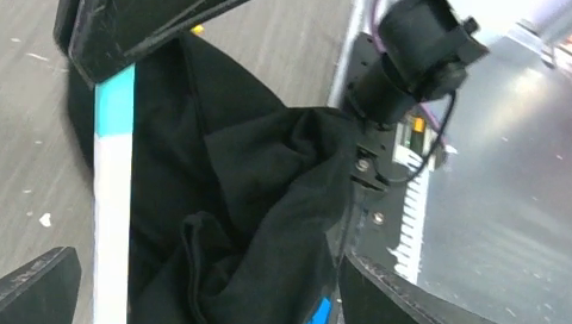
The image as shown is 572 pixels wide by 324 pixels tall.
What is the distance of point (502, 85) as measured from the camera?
2.328 ft

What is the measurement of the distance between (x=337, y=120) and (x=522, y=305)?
277 mm

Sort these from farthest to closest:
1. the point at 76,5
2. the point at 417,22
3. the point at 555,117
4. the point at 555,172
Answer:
1. the point at 555,117
2. the point at 555,172
3. the point at 417,22
4. the point at 76,5

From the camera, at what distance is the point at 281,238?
34.5 cm

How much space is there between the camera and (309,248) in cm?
35.1

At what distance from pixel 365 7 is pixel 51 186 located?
0.446 m

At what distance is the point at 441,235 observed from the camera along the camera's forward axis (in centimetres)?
53.7

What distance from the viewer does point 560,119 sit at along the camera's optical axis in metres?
0.727

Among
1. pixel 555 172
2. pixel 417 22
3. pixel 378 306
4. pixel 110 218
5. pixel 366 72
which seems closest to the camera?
pixel 378 306

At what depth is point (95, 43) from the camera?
141 millimetres

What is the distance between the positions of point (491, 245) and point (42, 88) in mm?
466

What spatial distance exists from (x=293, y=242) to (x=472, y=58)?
236 mm

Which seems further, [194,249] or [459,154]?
[459,154]

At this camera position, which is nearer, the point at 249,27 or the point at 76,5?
the point at 76,5

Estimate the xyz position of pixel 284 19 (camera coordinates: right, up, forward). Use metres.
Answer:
(-0.004, 0.157, 0.592)

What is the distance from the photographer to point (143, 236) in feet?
1.235

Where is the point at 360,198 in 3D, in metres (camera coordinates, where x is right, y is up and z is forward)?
(0.070, -0.036, 0.508)

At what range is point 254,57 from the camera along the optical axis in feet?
1.784

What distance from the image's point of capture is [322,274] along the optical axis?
13.76 inches

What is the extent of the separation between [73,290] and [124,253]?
4.5cm

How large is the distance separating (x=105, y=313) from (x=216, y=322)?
5.96 inches

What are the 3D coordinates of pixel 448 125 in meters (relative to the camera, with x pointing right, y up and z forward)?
(0.183, 0.040, 0.625)

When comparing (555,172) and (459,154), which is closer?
(459,154)
